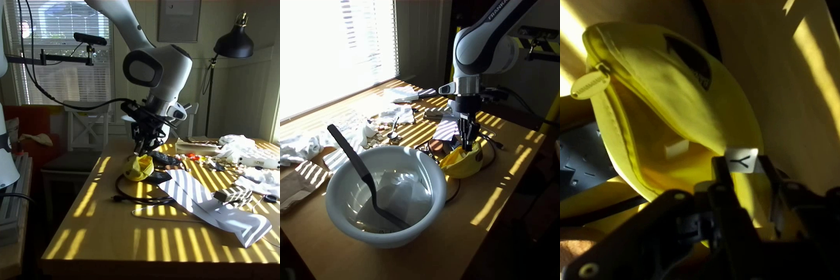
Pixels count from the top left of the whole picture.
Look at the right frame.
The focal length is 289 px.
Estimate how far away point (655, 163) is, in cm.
18.1
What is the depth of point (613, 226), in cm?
23.2
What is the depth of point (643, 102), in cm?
17.1
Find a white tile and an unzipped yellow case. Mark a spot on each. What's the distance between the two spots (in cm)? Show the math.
White tile: at (741, 160), depth ≈ 16.4 cm
Unzipped yellow case: at (688, 103), depth ≈ 16.1 cm
Difference in the image plane ≈ 4.4 cm
Depth difference = 16.4 - 16.1 = 0.3 cm
Straight-line distance = √(difference in the image plane² + depth difference²) = √(4.4² + 0.3²) = 4.4 cm
